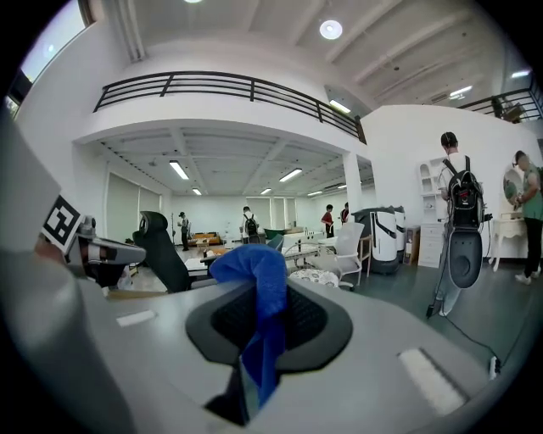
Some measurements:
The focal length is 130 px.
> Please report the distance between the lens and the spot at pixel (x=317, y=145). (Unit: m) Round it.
2.18
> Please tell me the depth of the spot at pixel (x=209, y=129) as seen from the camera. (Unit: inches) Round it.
71
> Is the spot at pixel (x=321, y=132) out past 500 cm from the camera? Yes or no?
no
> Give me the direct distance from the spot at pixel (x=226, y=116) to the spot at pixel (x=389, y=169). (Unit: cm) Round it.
338
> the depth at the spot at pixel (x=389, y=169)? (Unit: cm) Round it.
225
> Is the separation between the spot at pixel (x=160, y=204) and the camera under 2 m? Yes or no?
no
